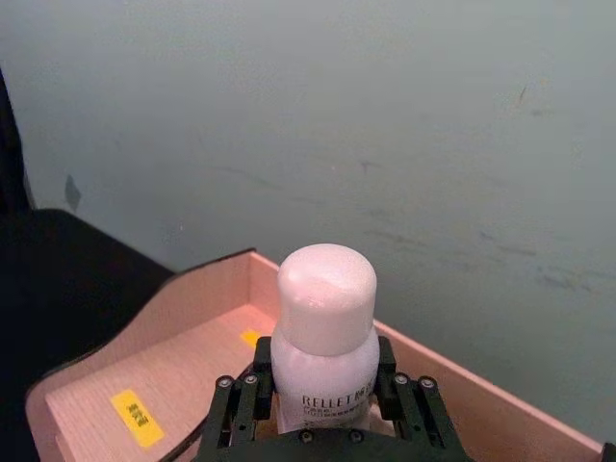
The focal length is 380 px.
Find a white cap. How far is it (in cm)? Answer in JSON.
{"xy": [325, 279], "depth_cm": 11.8}
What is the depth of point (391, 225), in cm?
33.5
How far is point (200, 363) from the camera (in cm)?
28.8
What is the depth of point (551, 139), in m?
0.245
